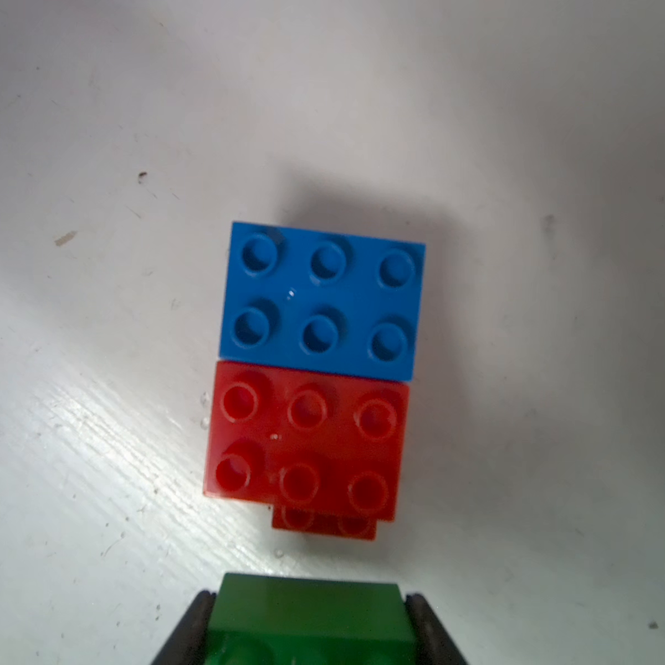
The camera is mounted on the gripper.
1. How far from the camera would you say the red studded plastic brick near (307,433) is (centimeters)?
9.7
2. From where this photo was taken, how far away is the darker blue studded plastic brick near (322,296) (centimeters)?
9.5
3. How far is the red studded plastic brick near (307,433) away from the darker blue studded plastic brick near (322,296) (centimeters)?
3.3
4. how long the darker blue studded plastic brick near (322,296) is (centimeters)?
4.9
